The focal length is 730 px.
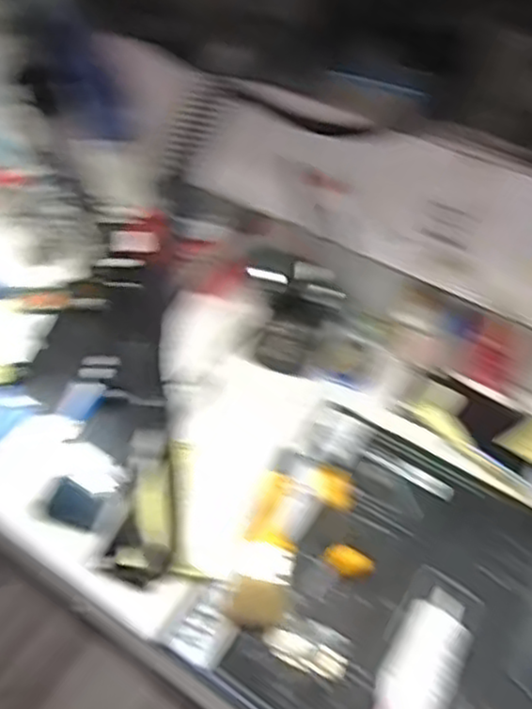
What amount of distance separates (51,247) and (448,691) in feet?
2.530

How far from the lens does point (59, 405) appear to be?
2.918ft

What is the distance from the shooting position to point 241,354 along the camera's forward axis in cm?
93.0

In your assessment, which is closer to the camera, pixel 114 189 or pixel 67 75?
pixel 67 75

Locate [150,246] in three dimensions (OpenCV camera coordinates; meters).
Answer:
(-0.164, -0.154, 1.032)

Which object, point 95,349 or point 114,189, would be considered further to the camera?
point 95,349

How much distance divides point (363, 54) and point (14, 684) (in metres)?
1.424

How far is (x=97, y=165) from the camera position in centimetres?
51.6

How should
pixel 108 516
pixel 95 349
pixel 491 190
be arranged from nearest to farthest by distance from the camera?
pixel 491 190 → pixel 108 516 → pixel 95 349

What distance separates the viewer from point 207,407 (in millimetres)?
884

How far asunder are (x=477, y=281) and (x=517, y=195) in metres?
0.058

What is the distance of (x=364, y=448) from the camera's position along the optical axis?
2.768ft

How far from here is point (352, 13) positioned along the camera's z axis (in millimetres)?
422

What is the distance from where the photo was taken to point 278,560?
76.5 centimetres

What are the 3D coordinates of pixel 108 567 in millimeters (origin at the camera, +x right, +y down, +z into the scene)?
(-162, 217, 767)

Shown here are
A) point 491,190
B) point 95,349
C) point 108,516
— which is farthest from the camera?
point 95,349

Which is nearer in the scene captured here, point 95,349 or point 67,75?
point 67,75

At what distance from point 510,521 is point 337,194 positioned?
1.647ft

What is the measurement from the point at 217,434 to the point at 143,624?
22.3cm

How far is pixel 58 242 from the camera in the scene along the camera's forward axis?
3.530 feet

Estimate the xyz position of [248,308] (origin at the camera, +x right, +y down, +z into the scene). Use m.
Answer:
(-0.023, -0.060, 0.944)

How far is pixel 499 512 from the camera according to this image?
2.609ft

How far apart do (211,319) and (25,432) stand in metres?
0.261
